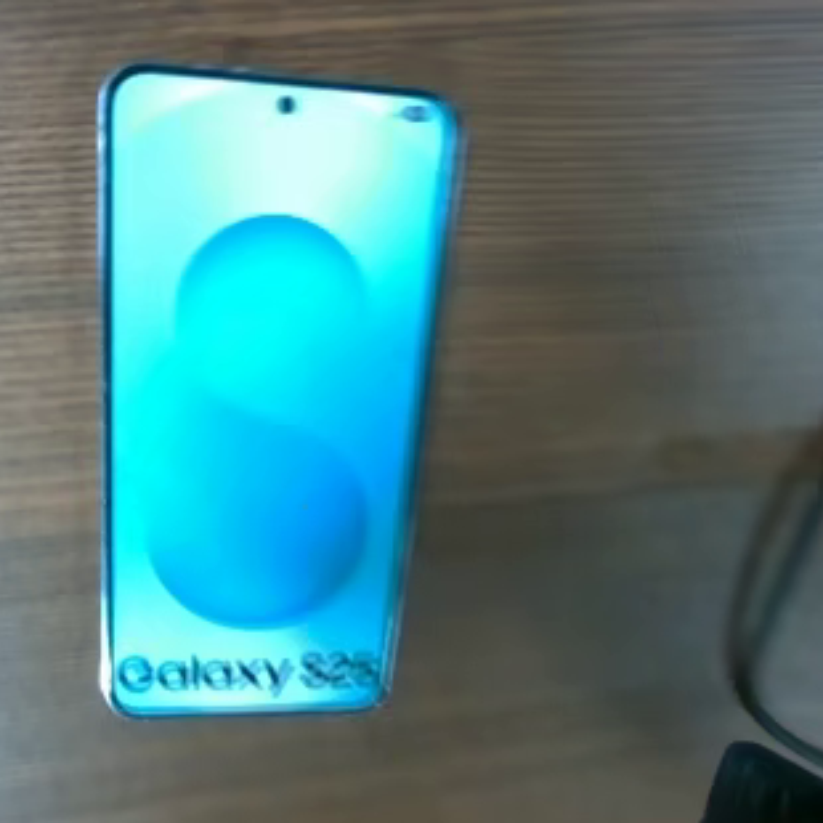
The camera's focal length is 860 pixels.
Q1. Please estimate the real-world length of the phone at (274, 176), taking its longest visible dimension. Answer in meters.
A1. 0.143 m

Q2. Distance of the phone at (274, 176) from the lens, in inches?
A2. 6.6 in

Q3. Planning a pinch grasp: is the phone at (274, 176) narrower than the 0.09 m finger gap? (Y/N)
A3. Y

